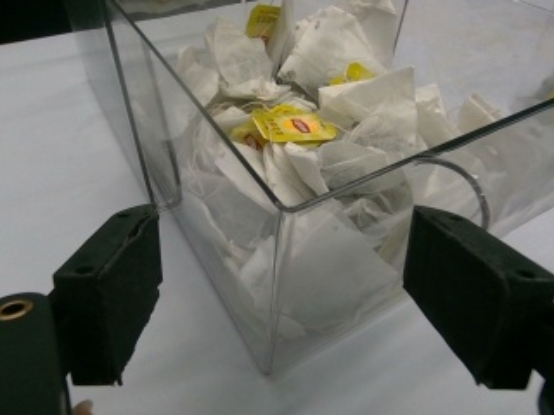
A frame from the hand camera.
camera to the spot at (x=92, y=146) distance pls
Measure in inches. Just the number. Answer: 9.7
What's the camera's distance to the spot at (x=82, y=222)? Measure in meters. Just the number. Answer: 0.199
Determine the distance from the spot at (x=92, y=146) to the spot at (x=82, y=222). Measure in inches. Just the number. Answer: 2.8
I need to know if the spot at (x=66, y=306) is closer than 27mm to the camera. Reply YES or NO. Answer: NO.
